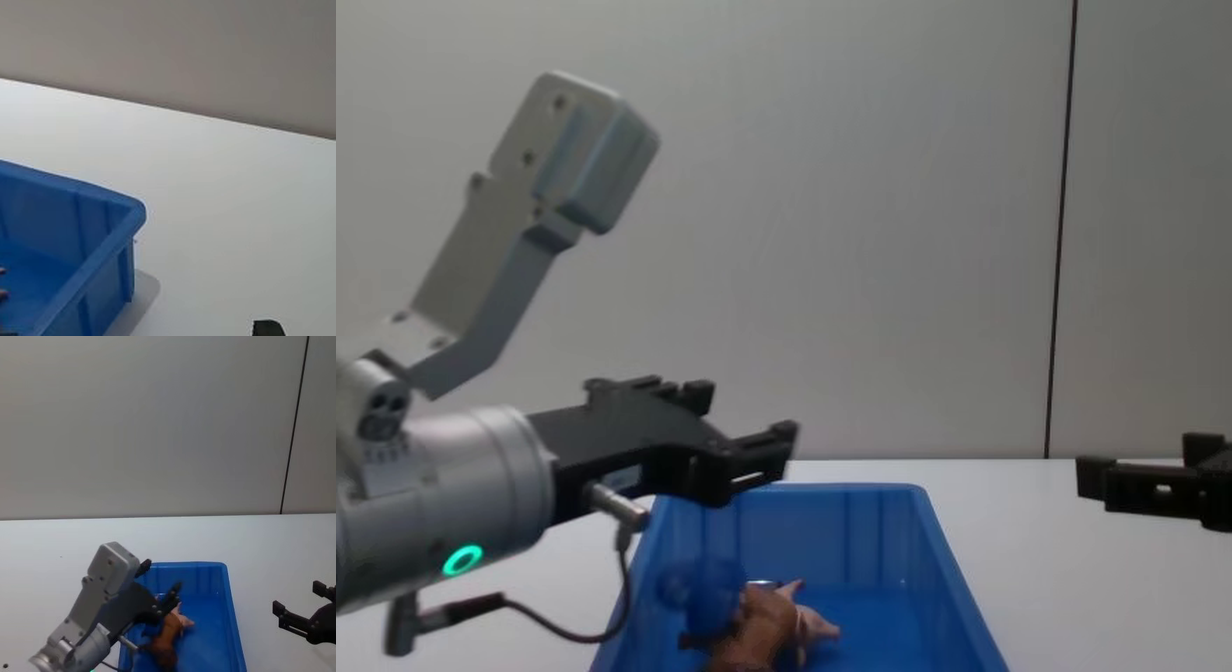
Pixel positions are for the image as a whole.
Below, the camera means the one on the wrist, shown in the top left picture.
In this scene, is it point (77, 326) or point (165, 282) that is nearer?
point (77, 326)

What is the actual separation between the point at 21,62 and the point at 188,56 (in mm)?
221

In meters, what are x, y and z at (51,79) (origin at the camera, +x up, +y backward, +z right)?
(0.108, -0.669, -0.143)

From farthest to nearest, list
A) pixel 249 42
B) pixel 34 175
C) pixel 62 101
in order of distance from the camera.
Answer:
pixel 62 101
pixel 249 42
pixel 34 175

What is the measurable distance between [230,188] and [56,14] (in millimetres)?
293

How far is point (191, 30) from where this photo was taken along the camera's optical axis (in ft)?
1.858

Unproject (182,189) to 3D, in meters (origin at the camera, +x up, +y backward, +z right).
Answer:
(-0.020, -0.488, 0.012)

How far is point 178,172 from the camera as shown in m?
0.511

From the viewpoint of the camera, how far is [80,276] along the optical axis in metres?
0.297

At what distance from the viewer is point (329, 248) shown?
0.423 metres

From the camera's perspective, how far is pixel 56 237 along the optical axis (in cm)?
39.5

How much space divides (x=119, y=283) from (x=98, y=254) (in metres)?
0.049

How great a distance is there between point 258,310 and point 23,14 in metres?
0.447

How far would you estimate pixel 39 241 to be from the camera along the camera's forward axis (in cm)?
40.5

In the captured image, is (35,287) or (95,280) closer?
(95,280)

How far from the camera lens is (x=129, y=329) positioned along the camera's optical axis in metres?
0.354

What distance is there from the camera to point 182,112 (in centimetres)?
61.7
